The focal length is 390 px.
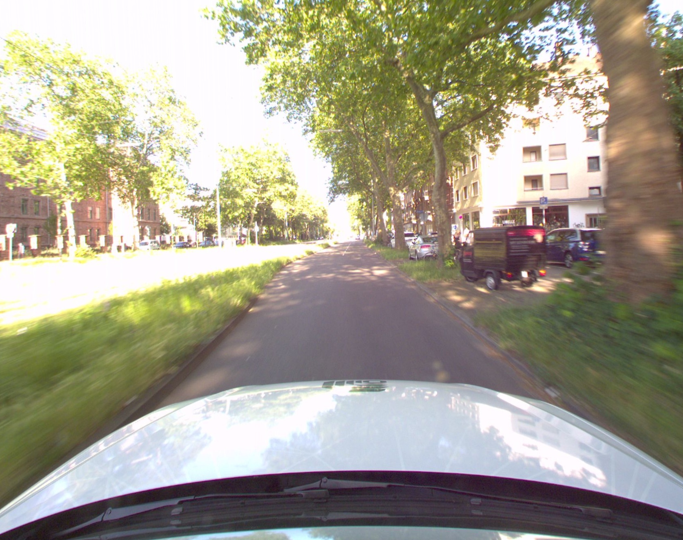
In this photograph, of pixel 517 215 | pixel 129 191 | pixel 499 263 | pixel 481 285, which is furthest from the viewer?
pixel 517 215

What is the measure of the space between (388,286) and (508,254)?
3567 millimetres

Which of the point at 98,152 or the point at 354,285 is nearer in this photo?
the point at 354,285

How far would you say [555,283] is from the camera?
193 inches

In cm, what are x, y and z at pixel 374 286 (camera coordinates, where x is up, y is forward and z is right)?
(-45, 1166, 98)

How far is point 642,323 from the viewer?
4031 millimetres

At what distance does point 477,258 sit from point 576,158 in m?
34.6

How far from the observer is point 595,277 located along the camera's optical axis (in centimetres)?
489

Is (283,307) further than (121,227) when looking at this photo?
No

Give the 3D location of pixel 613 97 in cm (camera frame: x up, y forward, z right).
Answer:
(202, 444, 324)

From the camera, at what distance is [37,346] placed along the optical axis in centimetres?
497

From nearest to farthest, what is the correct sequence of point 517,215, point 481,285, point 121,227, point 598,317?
point 598,317
point 481,285
point 517,215
point 121,227

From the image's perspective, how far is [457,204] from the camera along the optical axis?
1983 inches

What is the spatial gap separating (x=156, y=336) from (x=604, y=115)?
588 cm

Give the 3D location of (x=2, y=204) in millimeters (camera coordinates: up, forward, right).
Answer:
(8363, 51093, -43576)

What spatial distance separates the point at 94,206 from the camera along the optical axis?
68.8 meters

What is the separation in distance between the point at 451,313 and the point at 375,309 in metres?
1.45

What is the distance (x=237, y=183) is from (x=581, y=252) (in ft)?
208

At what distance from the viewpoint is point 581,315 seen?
4471 mm

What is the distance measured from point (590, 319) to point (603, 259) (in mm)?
738

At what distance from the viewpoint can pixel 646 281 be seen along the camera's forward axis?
4.22m

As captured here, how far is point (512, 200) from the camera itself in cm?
3906

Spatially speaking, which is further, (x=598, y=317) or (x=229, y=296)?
(x=229, y=296)
